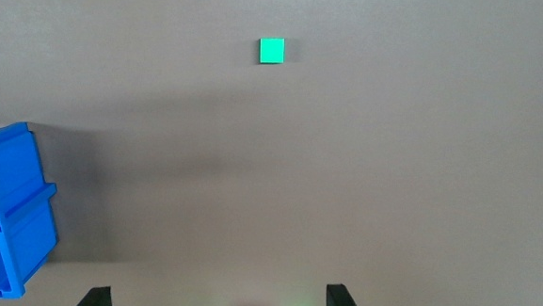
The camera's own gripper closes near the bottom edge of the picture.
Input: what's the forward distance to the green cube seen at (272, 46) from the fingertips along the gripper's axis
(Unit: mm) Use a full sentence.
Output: The green cube seen at (272, 46) lies ahead of the gripper tips, along the gripper axis, by 398 millimeters.
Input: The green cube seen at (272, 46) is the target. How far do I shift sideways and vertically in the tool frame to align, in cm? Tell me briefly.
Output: It's 5.6 centimeters to the right and 18.1 centimeters up.
